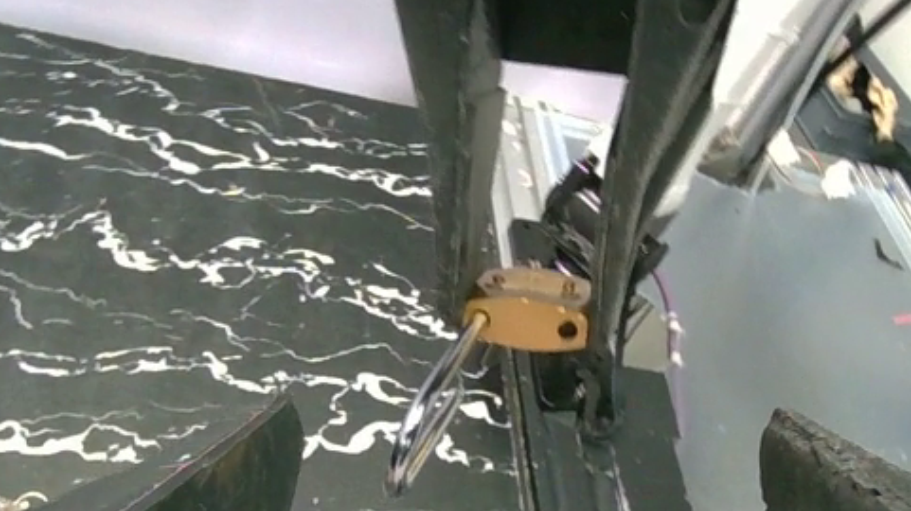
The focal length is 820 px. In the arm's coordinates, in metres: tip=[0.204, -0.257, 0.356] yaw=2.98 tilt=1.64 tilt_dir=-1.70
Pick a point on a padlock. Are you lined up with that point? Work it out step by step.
Padlock: pixel (529, 311)
Where the gripper would land, going straight down: below the image
Offset right in the image ≈ 0.007 m
Offset up in the image ≈ 0.046 m
Image right, in the arm's axes = (cos(yaw), sin(yaw)) = (cos(2.98), sin(2.98)) = (-0.987, 0.161)
Image up, in the arm's axes = (-sin(yaw), cos(yaw)) = (-0.161, -0.987)
Move = offset right * image right + offset up * image up = 0.007 * (-0.987, 0.161) + 0.046 * (-0.161, -0.987) = (-0.014, -0.044) m
Target = tip + move = (0.204, -0.257) + (-0.014, -0.044) = (0.190, -0.301) m
Length of the move = sqrt((-0.014)^2 + (-0.044)^2) = 0.046 m
Lined up (within 0.02 m)? 0.046 >= 0.02, so no
